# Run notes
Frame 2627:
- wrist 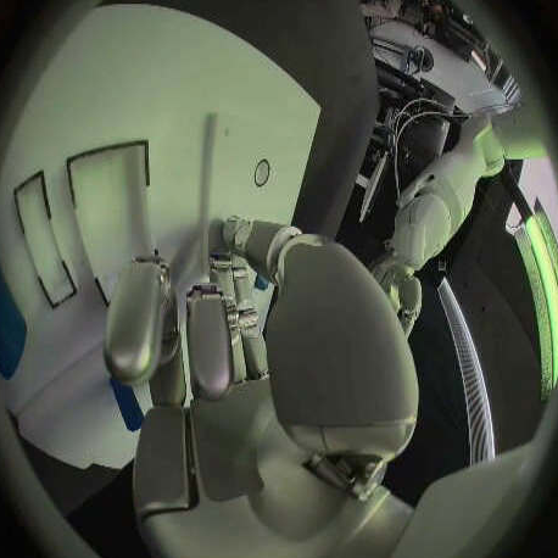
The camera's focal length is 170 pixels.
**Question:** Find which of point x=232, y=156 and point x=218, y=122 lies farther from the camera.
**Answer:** Point x=232, y=156.

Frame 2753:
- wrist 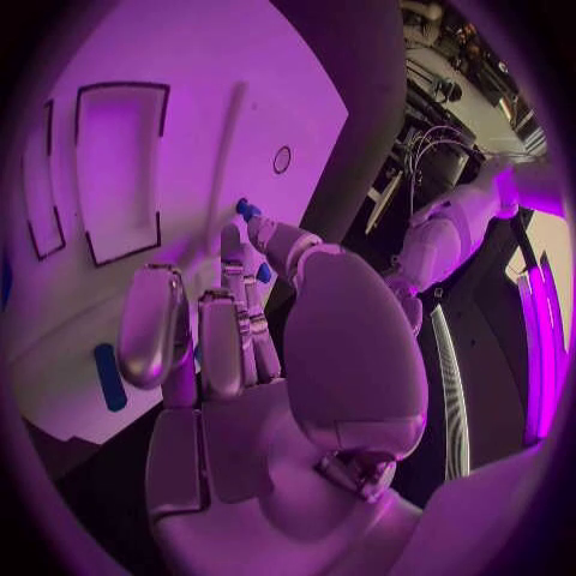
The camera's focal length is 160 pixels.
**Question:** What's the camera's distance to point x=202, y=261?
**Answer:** 13.1 centimetres.

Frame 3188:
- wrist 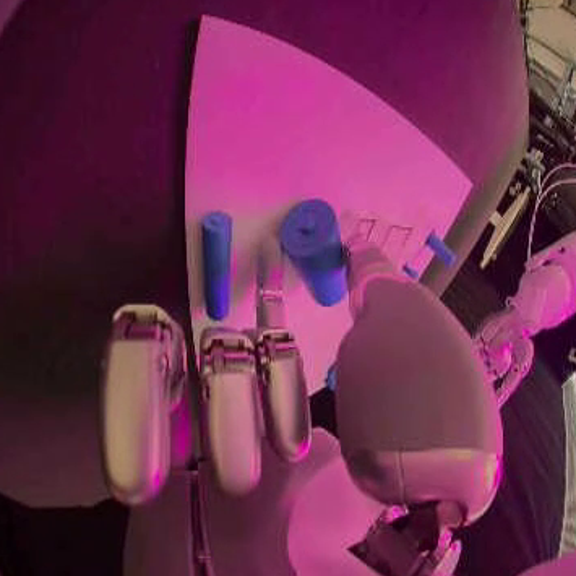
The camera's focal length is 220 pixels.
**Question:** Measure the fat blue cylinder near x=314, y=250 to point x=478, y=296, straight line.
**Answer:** 183.7 centimetres.

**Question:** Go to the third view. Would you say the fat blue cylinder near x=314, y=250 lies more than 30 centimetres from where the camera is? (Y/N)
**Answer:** N.

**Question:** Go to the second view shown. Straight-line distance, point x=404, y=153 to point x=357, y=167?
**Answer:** 110.4 centimetres.

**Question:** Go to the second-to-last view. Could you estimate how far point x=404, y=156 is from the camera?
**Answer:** 86.6 centimetres.

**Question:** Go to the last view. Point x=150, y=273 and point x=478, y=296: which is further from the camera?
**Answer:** Point x=478, y=296.

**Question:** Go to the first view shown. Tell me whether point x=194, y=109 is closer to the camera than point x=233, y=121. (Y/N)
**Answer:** Y.

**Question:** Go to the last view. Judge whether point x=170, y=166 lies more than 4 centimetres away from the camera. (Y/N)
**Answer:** Y.

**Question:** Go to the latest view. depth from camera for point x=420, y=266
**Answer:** 30.9 centimetres.

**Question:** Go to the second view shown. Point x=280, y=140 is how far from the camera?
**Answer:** 11.3 centimetres.

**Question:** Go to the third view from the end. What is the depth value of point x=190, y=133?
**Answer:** 7.6 centimetres.

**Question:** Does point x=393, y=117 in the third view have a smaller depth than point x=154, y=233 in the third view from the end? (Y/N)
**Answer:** N.

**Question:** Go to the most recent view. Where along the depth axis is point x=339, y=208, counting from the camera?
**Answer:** 14.6 centimetres.

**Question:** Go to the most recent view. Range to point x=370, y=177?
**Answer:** 14.3 centimetres.

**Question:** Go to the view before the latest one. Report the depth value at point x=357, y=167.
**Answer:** 28.6 centimetres.

